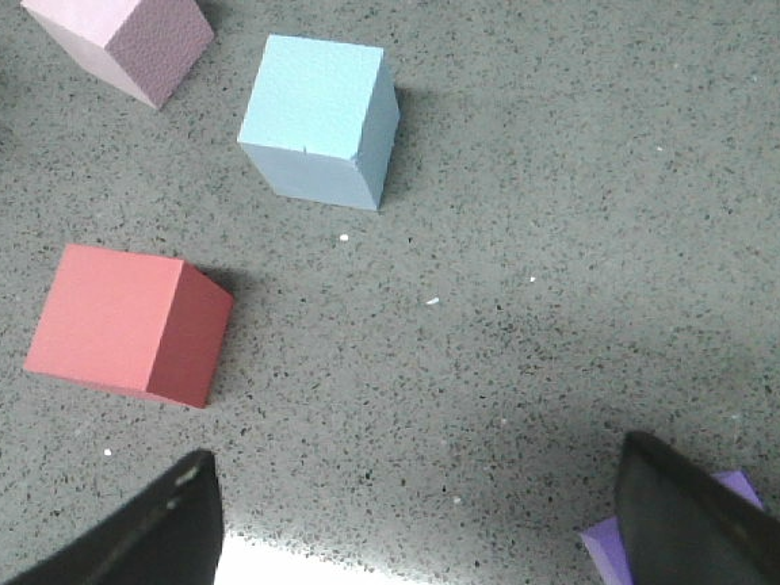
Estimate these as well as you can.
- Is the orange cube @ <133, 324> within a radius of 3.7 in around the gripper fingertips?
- nope
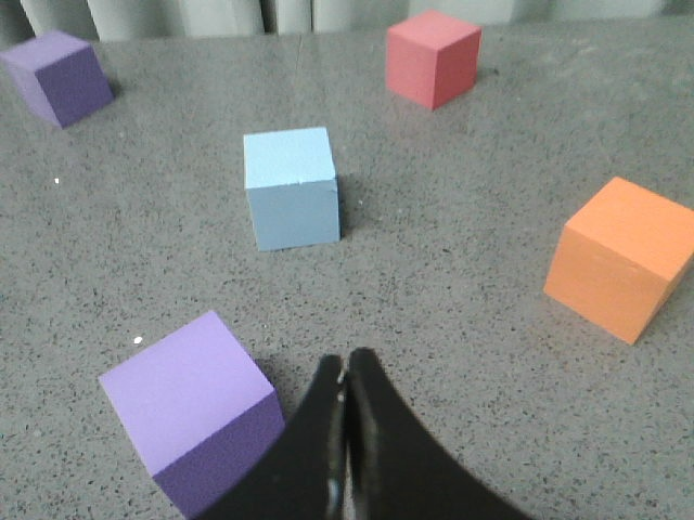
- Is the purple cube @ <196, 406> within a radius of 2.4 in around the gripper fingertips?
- nope
